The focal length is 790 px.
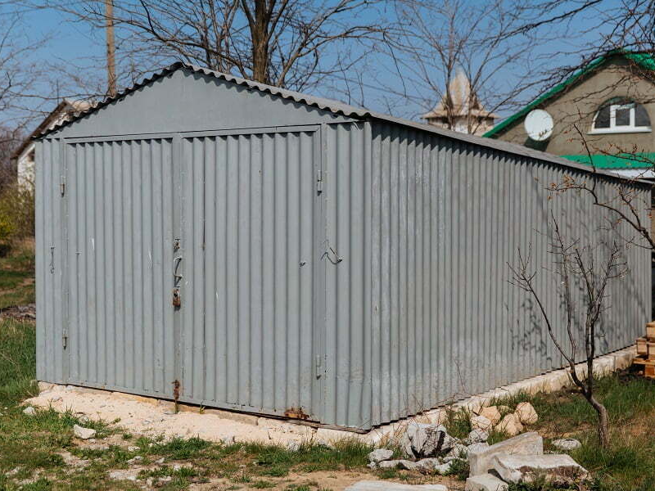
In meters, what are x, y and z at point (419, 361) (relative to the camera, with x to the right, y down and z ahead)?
(0.85, 1.06, 7.29)

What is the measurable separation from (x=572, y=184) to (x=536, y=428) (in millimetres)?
3775

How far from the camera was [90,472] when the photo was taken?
6065mm

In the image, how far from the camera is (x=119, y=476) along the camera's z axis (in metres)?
5.93

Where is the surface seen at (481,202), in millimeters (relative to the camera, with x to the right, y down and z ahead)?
(1604, -449, 8305)

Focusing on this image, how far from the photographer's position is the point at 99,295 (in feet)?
27.5

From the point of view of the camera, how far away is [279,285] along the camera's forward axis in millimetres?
7118

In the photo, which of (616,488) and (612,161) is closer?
(616,488)

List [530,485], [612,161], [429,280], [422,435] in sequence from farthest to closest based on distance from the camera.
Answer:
[612,161] > [429,280] > [422,435] > [530,485]

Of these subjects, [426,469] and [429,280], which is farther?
[429,280]

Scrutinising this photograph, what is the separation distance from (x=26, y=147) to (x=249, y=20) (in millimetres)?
30445

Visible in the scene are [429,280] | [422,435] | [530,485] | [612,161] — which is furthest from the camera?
[612,161]

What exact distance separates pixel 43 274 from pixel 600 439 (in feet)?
19.6

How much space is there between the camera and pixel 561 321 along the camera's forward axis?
32.9 ft

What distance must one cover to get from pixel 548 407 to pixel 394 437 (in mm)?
2238

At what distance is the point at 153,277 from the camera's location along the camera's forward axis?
26.1 feet

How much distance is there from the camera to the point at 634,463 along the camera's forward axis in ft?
18.5

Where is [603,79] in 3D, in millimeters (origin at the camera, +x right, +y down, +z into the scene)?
(6565, -3940, 18938)

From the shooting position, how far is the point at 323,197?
6.81 meters

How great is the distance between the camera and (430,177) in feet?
24.5

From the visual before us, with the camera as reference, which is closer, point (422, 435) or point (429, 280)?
point (422, 435)

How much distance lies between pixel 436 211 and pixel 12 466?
431 centimetres

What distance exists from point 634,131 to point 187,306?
13.9 metres
